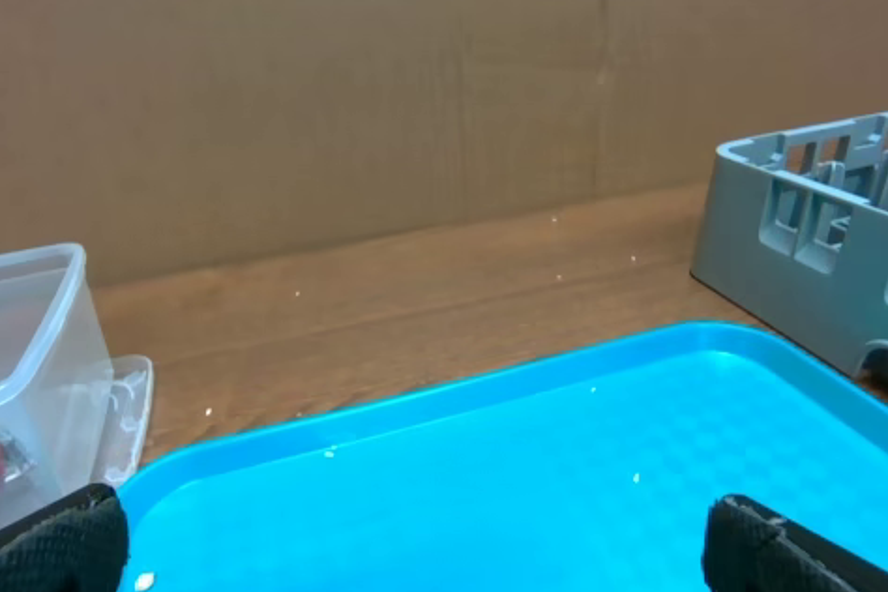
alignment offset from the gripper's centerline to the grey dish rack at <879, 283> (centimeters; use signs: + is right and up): (+26.4, -6.9)
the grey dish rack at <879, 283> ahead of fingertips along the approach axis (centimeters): 24.4
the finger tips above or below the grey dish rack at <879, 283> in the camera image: below
